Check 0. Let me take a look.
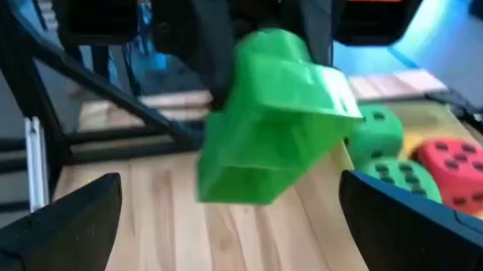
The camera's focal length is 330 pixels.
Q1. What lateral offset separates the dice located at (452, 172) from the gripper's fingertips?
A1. right 28.8 cm

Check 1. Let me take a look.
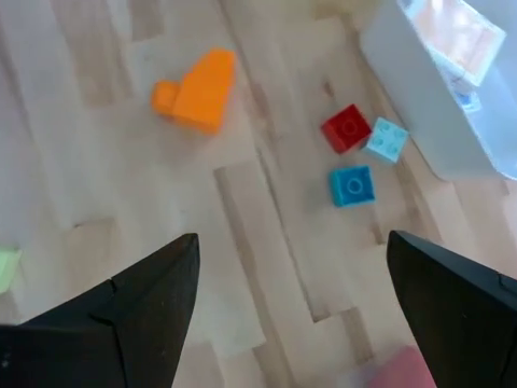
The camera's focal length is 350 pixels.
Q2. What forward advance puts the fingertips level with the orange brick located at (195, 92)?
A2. 19.4 cm

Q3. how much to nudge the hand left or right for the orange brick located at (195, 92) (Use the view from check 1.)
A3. left 7.0 cm

